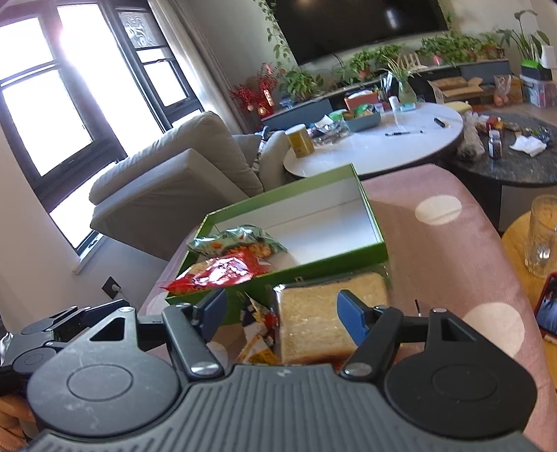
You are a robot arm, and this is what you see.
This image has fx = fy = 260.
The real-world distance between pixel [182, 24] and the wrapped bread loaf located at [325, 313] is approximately 269 cm.
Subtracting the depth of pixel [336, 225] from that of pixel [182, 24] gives 140 cm.
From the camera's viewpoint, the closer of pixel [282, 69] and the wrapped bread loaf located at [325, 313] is the wrapped bread loaf located at [325, 313].
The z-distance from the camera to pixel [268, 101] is 215 cm.
